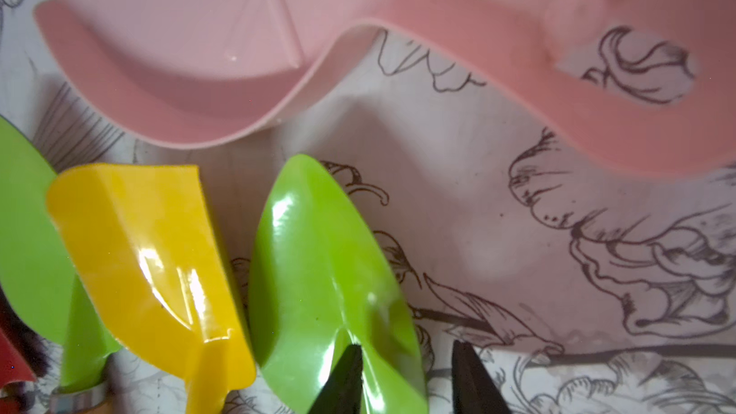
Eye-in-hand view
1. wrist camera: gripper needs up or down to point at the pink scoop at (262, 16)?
up
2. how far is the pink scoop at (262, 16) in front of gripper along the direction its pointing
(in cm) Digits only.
4.9
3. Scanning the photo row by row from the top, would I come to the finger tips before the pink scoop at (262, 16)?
no
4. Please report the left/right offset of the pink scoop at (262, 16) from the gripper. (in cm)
4.8 left
